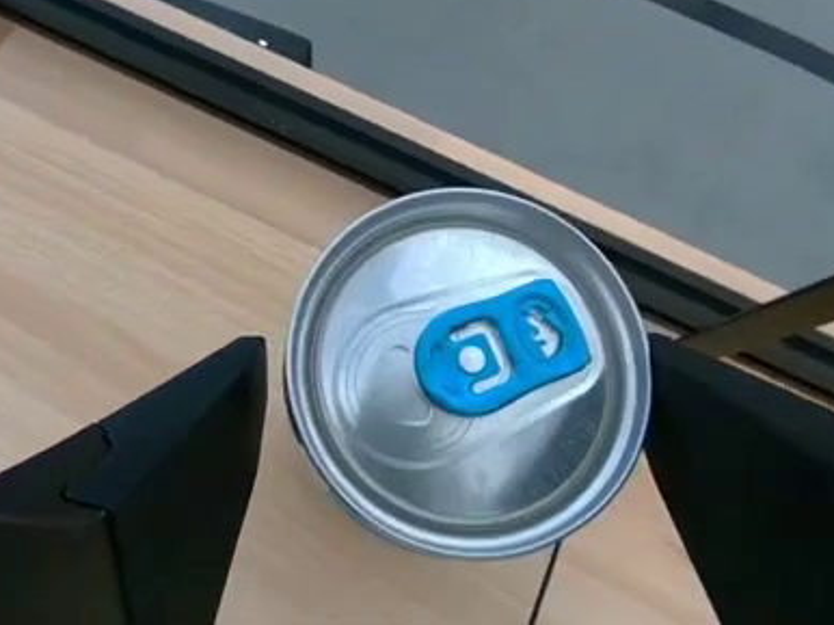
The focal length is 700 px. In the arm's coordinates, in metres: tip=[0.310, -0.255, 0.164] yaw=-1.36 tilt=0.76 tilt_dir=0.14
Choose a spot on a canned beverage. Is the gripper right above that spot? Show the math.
Canned beverage: at (469, 357)
Where the gripper would land: (459, 358)
Error right in the picture: about 0.001 m
Error up in the picture: about -0.002 m
Picture right, in the arm's axes = (cos(yaw), sin(yaw)) = (cos(-1.36), sin(-1.36)) = (0.209, -0.978)
Picture up, in the arm's axes = (-sin(yaw), cos(yaw)) = (0.978, 0.209)
Move = error right * picture right + error up * picture up = 0.001 * (0.209, -0.978) + (-0.002) * (0.978, 0.209) = (-0.002, -0.001) m
New position = tip + move = (0.310, -0.255) + (-0.002, -0.001) = (0.308, -0.256) m
Distance to move = sqrt((-0.002)^2 + (-0.001)^2) = 0.002 m
Lined up (within 0.02 m)? 0.002 < 0.02, so yes
